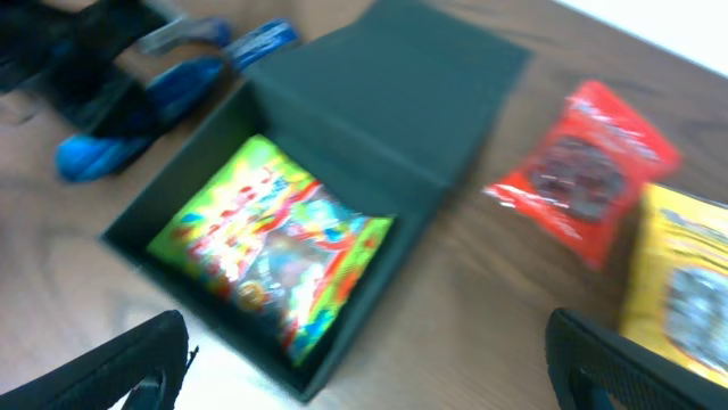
**how far left or right do the fingers have to go to be in line with the yellow packet at <676, 308>
In mm, please. Return JSON. Positive means right.**
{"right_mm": 253}

**find the forward offset of the red packet at <603, 153> from the fingertips along the approach axis
In mm, please. Return JSON.**
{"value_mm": 261}

**How far should I advance the hand so its fingertips are level with the yellow packet at <676, 308> in mm? Return JSON.**
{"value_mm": 162}

**Is the red packet at <603, 153> positioned to the left or right of the gripper in this frame? Return JSON.**
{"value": "right"}

